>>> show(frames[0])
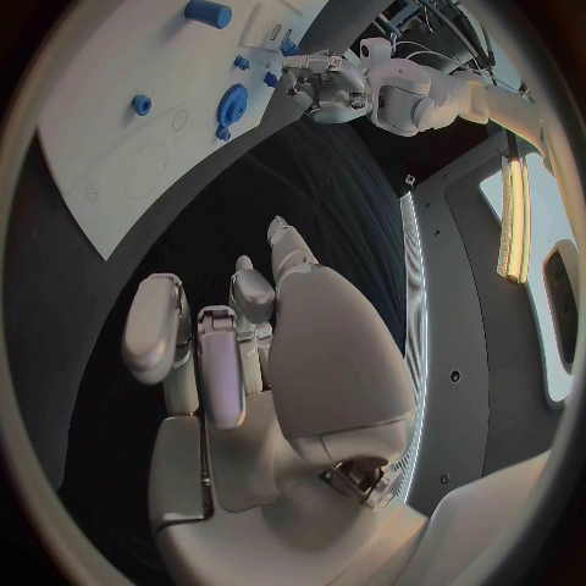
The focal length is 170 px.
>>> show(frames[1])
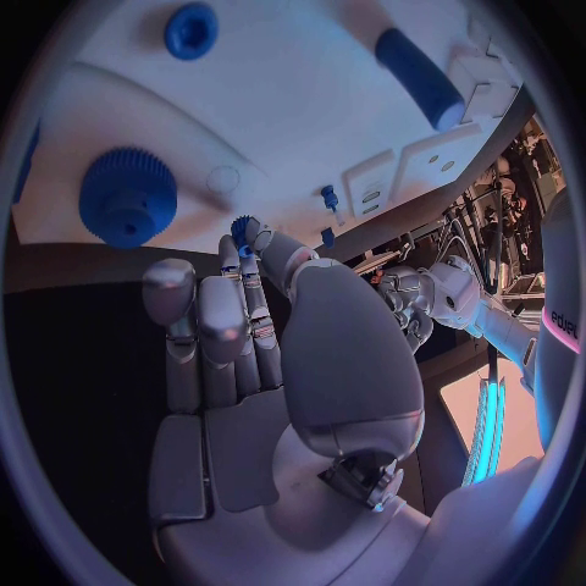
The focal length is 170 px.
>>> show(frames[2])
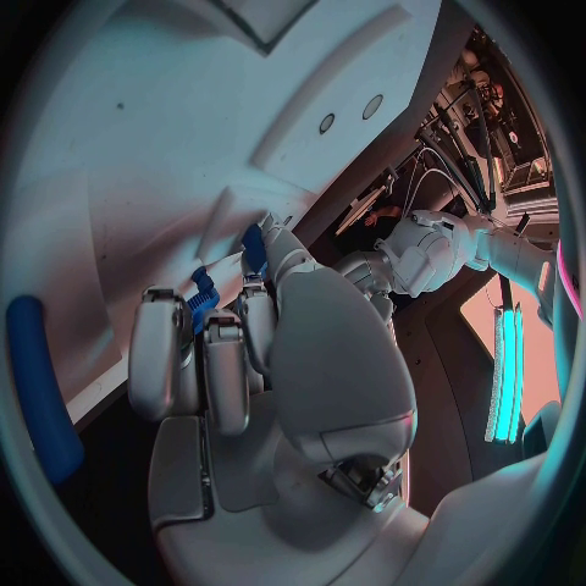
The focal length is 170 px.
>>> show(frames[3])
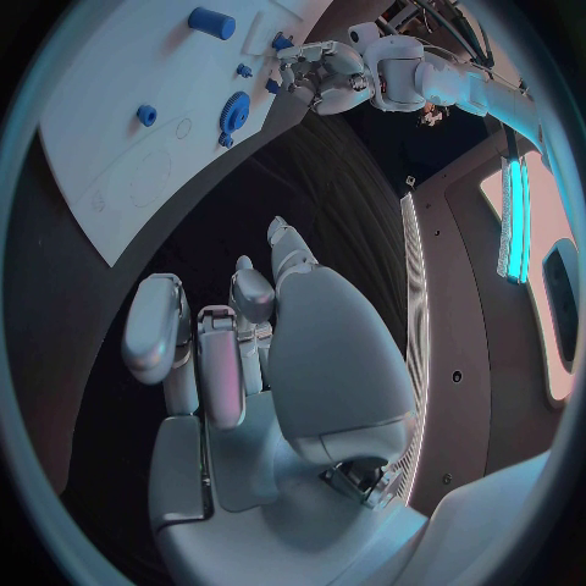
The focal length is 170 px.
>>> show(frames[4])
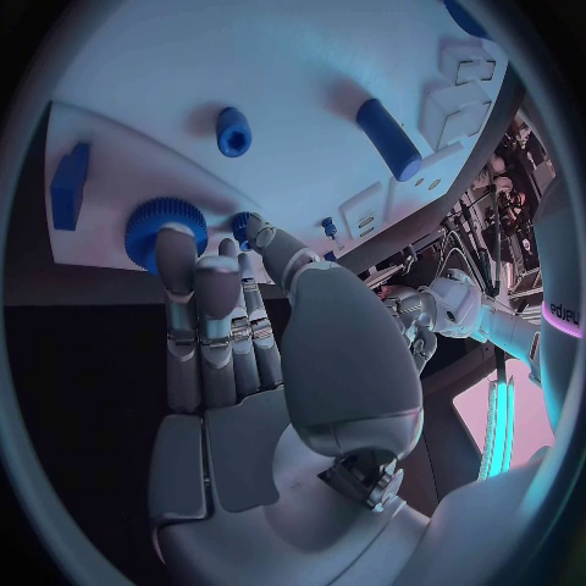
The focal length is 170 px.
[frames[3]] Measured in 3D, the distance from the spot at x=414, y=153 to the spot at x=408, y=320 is 2.6 meters.
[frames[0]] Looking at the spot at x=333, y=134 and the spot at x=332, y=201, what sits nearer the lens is the spot at x=332, y=201.
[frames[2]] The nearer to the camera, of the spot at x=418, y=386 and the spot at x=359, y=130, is the spot at x=359, y=130.
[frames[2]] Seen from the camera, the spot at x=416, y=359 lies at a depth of 1.7 meters.
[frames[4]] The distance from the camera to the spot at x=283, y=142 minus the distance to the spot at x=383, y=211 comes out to -0.1 meters.
